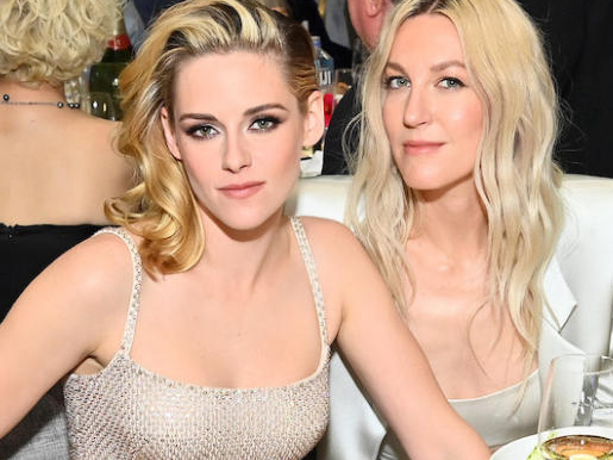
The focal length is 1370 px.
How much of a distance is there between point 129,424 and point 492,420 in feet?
2.30

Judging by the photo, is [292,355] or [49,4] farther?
[49,4]

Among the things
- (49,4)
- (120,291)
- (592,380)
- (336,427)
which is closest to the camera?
(592,380)

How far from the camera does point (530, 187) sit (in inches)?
96.5

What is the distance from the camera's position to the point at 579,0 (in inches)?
116

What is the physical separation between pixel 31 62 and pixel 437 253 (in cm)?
117

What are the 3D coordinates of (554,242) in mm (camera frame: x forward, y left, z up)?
(2446, -444, -22)

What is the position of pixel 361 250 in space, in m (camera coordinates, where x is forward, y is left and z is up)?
(2.22, -0.09, -0.03)

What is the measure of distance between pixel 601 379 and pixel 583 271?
0.97m

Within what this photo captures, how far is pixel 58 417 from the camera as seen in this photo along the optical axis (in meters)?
2.03

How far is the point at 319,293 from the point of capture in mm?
2121

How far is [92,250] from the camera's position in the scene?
196 centimetres

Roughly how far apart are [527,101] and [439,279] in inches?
13.9

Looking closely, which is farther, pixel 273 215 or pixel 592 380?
pixel 273 215

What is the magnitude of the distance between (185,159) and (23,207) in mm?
1172

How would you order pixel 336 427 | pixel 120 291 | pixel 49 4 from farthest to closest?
pixel 49 4
pixel 336 427
pixel 120 291

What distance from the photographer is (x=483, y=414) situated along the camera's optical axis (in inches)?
92.3

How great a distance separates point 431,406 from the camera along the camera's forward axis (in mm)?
2051

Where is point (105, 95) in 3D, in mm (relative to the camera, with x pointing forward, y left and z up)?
(3695, 534, 356)

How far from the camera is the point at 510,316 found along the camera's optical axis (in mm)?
2398

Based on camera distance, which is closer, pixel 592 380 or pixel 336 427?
pixel 592 380

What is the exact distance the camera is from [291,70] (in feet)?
6.78

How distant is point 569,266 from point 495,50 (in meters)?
0.42
